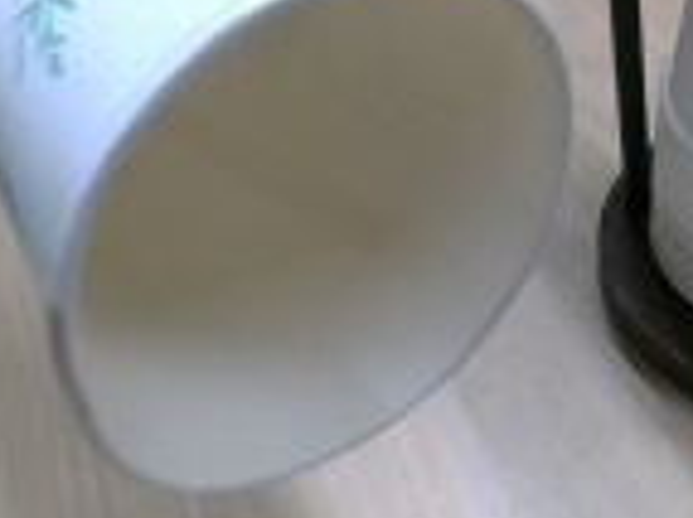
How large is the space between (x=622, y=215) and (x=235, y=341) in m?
0.168

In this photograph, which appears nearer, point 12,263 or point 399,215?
point 399,215

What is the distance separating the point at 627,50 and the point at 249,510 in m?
0.137

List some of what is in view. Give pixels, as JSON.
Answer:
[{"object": "cup", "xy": [273, 137]}]

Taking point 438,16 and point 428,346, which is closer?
point 438,16

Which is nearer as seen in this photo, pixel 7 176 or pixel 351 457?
pixel 7 176

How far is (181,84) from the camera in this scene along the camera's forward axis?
92 millimetres

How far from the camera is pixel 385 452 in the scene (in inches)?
9.90

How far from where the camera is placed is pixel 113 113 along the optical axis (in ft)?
0.308

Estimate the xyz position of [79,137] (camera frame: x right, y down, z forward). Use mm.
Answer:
(-25, -11, 97)

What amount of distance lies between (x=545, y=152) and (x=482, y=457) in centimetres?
13.2

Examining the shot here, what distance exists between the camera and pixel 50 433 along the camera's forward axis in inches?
10.54

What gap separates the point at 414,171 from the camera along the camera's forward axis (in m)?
0.135

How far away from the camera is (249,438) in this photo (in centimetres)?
13.2

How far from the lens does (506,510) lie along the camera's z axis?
9.33 inches

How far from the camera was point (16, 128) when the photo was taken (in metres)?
0.111

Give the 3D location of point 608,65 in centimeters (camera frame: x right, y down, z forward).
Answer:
(8.2, -6.2, 34.4)
